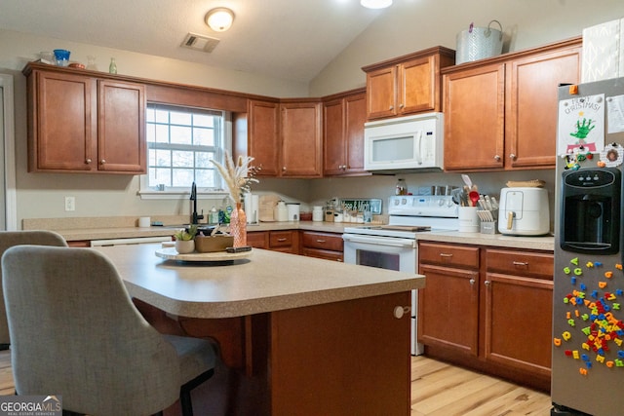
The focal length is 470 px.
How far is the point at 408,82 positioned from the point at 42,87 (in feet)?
9.04

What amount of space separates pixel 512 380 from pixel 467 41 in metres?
2.36

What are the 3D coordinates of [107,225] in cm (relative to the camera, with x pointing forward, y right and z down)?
(406, -176, 15)

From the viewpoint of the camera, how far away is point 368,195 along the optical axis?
464 cm

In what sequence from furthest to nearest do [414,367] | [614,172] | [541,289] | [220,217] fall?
[220,217]
[414,367]
[541,289]
[614,172]

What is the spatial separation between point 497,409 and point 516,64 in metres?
2.16

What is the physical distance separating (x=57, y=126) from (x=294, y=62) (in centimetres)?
239

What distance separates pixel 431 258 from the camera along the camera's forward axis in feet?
10.8

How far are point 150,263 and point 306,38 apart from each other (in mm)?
3263

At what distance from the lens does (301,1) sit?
159 inches

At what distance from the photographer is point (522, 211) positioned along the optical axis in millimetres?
3031

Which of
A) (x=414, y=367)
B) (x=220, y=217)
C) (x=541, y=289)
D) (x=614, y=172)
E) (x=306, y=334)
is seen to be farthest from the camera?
(x=220, y=217)

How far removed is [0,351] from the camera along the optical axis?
3371 mm

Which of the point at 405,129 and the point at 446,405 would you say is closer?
the point at 446,405

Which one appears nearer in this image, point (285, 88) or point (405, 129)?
point (405, 129)

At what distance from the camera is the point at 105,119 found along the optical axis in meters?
3.73

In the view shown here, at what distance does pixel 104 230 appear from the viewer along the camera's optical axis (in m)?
3.70

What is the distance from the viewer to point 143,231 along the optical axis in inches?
144

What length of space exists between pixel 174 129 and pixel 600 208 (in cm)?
358

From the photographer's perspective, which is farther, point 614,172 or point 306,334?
point 614,172

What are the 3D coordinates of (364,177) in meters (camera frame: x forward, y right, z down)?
(4.68, 0.52, -0.30)

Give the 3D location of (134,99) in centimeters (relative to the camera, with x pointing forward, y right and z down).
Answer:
(388, -146, -89)

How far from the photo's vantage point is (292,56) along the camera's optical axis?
4809 mm
